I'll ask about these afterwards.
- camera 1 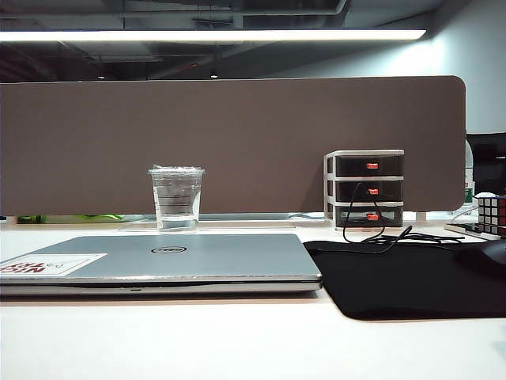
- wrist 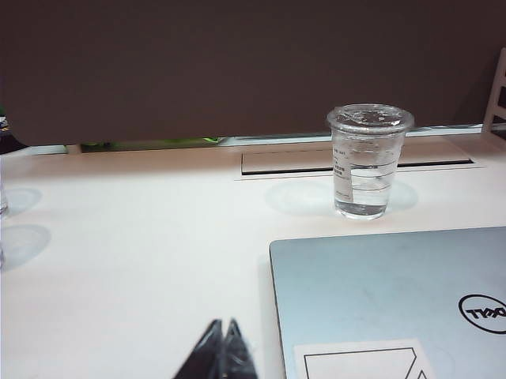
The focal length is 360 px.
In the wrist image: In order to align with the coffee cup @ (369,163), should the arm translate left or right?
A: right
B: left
A
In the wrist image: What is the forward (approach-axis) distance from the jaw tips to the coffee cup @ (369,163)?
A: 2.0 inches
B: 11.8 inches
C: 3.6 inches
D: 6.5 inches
B
